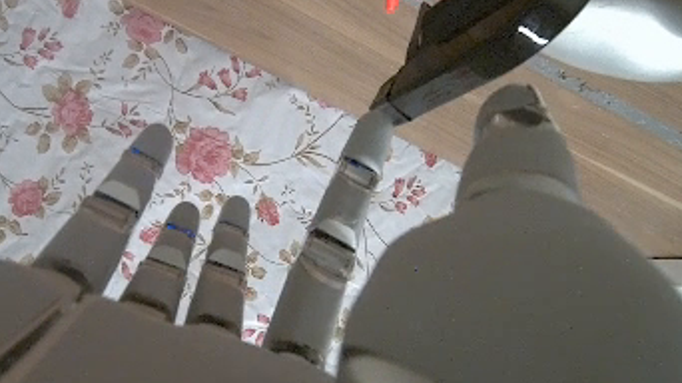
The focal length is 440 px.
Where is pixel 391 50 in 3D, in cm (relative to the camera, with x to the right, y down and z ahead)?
(5.1, -14.6, 53.6)

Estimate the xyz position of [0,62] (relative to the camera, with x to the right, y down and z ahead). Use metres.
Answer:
(-0.469, -0.166, 0.546)

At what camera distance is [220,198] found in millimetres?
633

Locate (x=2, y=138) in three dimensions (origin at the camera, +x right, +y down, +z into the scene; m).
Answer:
(-0.465, -0.069, 0.539)

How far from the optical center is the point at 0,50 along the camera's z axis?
54.7cm

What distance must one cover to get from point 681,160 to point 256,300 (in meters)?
0.53

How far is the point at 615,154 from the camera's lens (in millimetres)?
601

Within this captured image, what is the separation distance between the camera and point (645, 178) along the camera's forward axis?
633mm

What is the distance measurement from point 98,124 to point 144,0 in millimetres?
170

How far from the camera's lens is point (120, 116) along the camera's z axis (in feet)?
1.96

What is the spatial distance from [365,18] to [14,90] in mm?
477

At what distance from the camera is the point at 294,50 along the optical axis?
0.59 meters

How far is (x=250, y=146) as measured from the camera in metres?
0.66

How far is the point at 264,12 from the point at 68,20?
29.7cm

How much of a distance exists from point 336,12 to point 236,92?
0.22m

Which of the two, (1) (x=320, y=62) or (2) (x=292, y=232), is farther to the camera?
(2) (x=292, y=232)

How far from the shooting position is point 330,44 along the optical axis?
1.833 ft

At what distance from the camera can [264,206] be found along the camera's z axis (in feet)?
2.15

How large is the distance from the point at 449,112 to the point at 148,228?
0.43 m
